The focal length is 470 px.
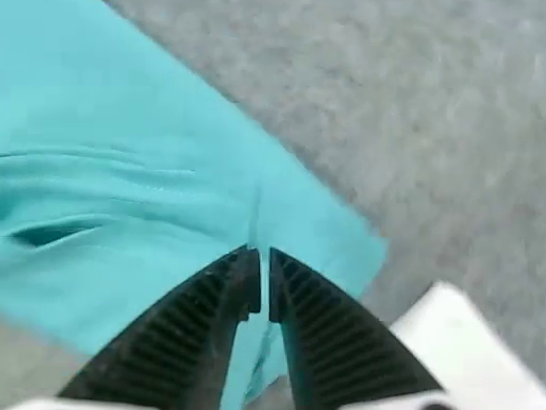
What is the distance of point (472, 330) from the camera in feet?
0.752

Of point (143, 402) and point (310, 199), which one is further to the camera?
point (310, 199)

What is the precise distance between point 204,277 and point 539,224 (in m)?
0.191

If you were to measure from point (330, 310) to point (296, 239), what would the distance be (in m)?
0.109

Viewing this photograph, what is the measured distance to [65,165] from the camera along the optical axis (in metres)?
0.194

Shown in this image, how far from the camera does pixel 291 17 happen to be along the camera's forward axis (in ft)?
0.632

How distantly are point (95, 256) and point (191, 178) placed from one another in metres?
0.052

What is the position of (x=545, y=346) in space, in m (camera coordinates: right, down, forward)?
(0.148, 0.077, 0.256)

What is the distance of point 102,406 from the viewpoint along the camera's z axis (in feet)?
0.259

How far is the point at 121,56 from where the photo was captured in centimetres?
18.6

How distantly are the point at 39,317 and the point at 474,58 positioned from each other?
0.221 metres

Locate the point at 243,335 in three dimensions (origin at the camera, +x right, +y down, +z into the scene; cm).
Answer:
(-1.4, 6.0, 22.3)

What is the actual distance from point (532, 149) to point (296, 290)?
0.552 ft

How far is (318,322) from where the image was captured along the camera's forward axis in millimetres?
104

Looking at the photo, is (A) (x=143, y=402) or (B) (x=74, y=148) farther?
(B) (x=74, y=148)

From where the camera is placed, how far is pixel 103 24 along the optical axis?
18.2 cm

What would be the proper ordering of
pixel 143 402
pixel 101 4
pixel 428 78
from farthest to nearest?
pixel 428 78 → pixel 101 4 → pixel 143 402

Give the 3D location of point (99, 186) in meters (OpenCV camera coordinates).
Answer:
(-0.071, -0.008, 0.198)

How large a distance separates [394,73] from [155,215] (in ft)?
0.393

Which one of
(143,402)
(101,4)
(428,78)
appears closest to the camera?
(143,402)

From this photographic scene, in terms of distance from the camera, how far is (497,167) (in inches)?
8.85

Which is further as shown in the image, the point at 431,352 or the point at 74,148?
the point at 431,352

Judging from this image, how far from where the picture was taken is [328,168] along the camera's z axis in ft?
0.693
